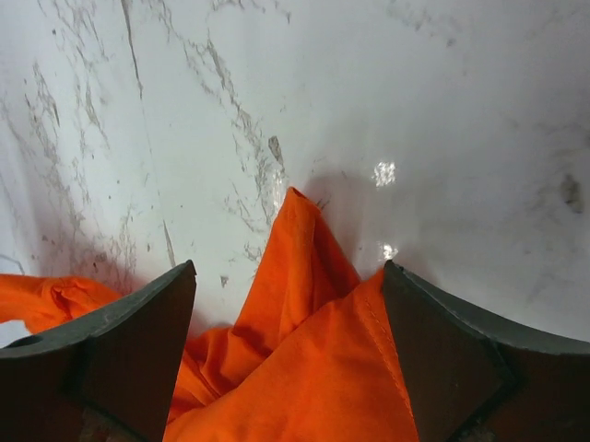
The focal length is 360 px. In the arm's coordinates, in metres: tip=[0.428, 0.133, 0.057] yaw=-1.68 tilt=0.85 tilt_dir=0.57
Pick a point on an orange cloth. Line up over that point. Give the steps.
Orange cloth: pixel (304, 368)
Going straight down, the gripper lands at: (319, 256)
Error right in the image ≈ 0.000 m
Error up in the image ≈ -0.053 m
Image right, in the arm's axes = (cos(yaw), sin(yaw)) = (cos(-1.68), sin(-1.68)) = (-0.109, -0.994)
Image up, in the arm's axes = (-sin(yaw), cos(yaw)) = (0.994, -0.109)
Move = error right × image right + error up × image up = 0.000 × (-0.109, -0.994) + (-0.053) × (0.994, -0.109) = (-0.053, 0.006) m
Target = tip + move = (0.428, 0.133) + (-0.053, 0.006) = (0.375, 0.139) m
Distance to move = √((-0.053)² + 0.006²) = 0.053 m
Lined up already (within 0.02 m)? 0.053 ≥ 0.02, so no
